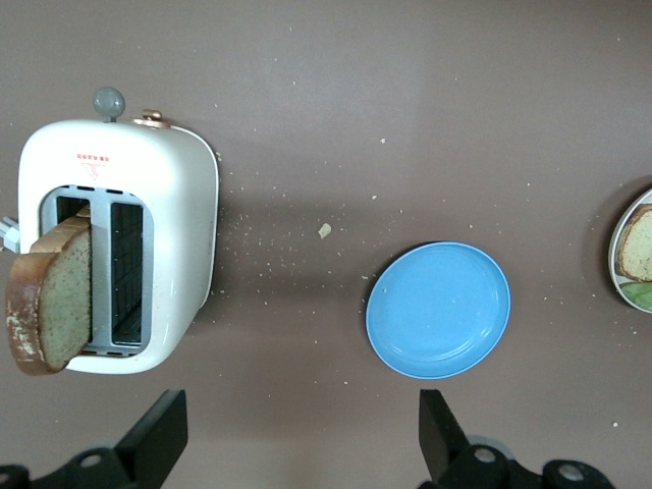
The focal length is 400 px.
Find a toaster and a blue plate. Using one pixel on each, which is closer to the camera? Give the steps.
Toaster: at (168, 194), depth ≈ 32.0 cm
Blue plate: at (438, 309), depth ≈ 54.2 cm
Depths: 32.0 < 54.2
Closer: toaster
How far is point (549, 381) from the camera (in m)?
0.60
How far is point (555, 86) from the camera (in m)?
0.48
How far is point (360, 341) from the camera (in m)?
0.55
